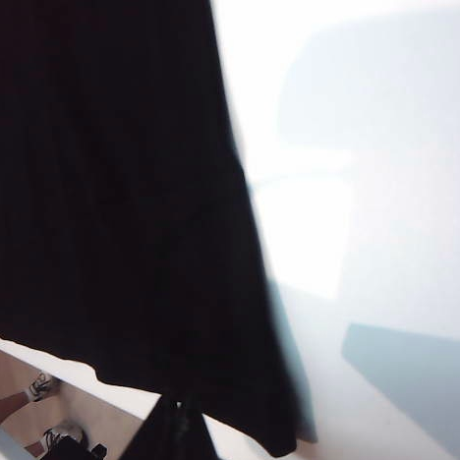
Q1. How much reach is still needed along the approach axis to get level with the black cloth at (85, 228)? (in cm)
A1. 11.8

Q2. Give the horizontal offset in the image from the fingertips to the black cloth at (85, 228). (in cm) Count right as positive.
A2. -5.8

